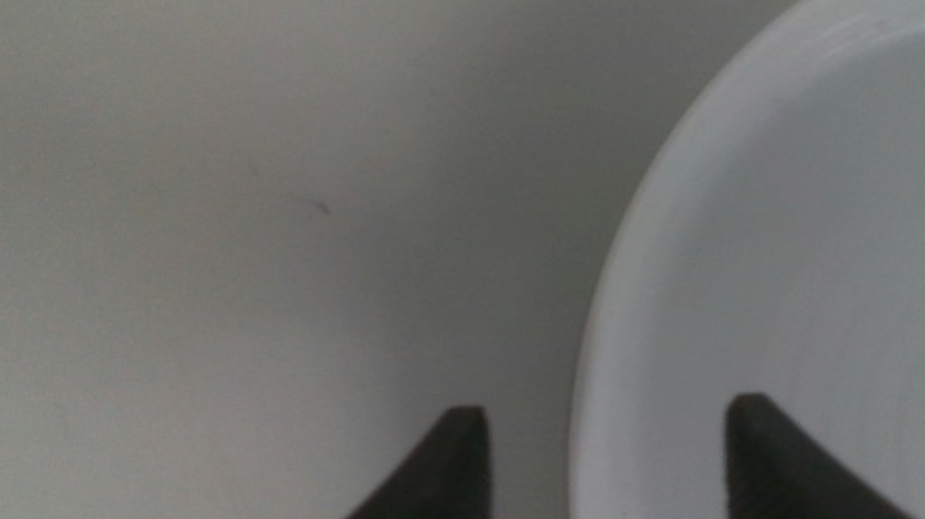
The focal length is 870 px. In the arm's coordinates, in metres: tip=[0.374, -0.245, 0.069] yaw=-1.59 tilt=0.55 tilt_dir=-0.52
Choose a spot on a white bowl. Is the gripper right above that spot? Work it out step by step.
White bowl: at (906, 258)
Spot straight below the gripper: (551, 445)
Gap right in the image ≈ 0.071 m
Gap up in the image ≈ 0.032 m
Image right, in the arm's axes = (cos(yaw), sin(yaw)) = (cos(-1.59), sin(-1.59)) = (-0.019, -1.000)
Image up, in the arm's axes = (-sin(yaw), cos(yaw)) = (1.000, -0.019)
Move = gap right × image right + gap up × image up = 0.071 × (-0.019, -1.000) + 0.032 × (1.000, -0.019) = (0.031, -0.072) m
Goal = tip + move = (0.374, -0.245) + (0.031, -0.072) = (0.405, -0.317) m
Distance to move = √(0.031² + (-0.072)²) = 0.078 m
Lined up (within 0.02 m)? 0.078 ≥ 0.02, so no
